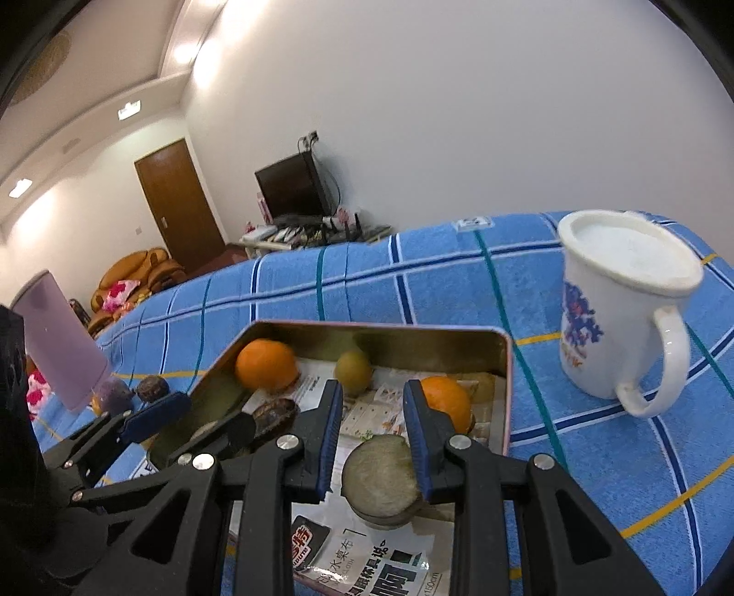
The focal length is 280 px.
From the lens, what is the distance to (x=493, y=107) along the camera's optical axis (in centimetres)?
76.1

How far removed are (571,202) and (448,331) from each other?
1013 millimetres

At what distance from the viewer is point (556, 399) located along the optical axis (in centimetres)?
14.8

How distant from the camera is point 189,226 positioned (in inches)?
139.86

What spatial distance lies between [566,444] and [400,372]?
0.412 ft

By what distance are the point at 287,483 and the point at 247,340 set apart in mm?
178

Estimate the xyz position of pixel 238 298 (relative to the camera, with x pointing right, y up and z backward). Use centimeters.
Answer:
(-14.4, 1.9, -28.5)

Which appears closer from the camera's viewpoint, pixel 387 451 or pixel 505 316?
pixel 387 451

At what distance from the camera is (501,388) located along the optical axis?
0.526 ft

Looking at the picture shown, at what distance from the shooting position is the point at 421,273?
0.233m

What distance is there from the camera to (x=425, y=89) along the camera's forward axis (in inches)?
34.70

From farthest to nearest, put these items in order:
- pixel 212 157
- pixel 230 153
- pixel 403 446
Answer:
pixel 212 157 > pixel 230 153 > pixel 403 446

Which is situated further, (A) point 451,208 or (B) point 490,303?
(A) point 451,208

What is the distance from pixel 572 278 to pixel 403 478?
13.3 centimetres

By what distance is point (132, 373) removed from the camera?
0.295 m

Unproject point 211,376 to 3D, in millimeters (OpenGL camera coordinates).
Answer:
(-121, -46, -187)

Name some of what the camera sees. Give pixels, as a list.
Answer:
- small orange (445, 404)
- lilac container (59, 339)

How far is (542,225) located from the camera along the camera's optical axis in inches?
8.66
